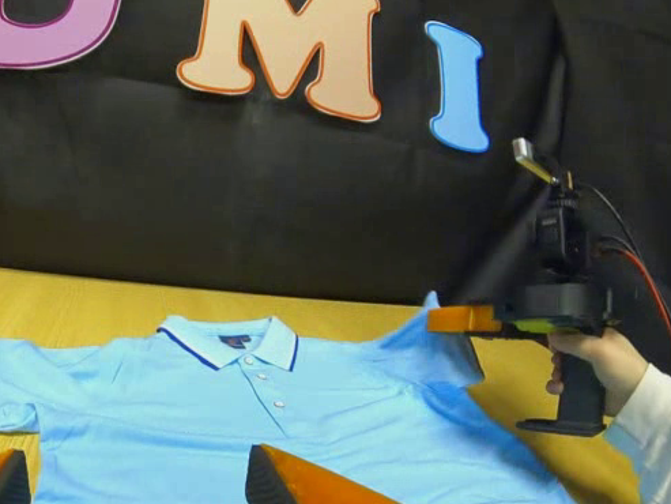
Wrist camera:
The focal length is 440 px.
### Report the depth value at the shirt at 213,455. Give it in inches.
Approximately 10.4 inches.

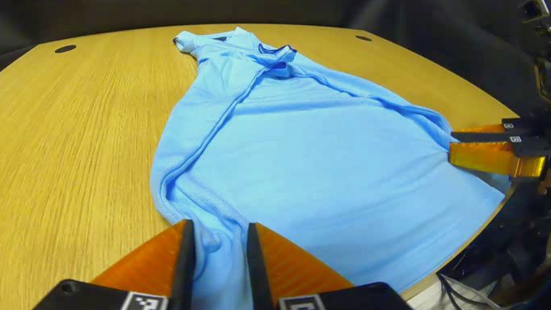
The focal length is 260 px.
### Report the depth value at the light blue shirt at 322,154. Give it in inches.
Approximately 8.8 inches.

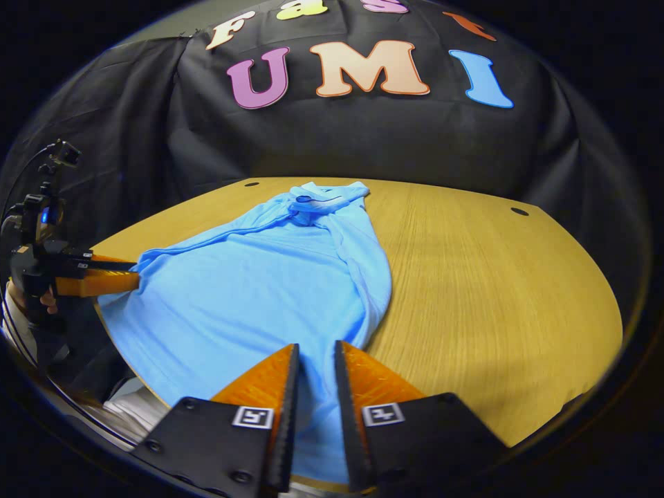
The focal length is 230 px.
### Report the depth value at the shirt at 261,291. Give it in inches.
Approximately 8.6 inches.

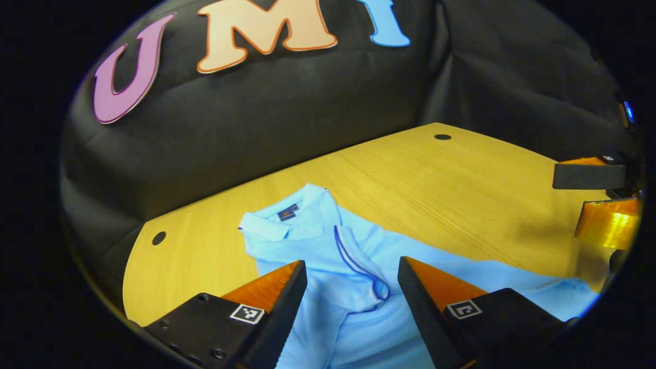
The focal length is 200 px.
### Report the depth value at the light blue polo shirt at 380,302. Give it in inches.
Approximately 5.8 inches.

